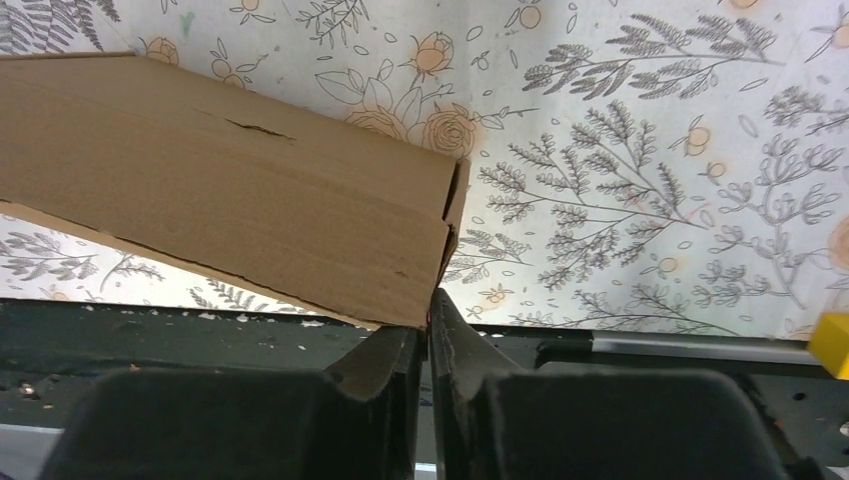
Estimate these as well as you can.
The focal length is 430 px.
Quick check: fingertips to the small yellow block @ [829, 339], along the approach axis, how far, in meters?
0.028 m
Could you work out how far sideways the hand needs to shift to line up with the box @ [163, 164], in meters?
left 0.083 m
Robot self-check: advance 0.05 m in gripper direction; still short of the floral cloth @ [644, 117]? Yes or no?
yes
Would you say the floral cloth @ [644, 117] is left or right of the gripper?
right
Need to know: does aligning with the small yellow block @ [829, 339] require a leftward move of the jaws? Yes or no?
no
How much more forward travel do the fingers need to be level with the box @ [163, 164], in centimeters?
2.5 cm
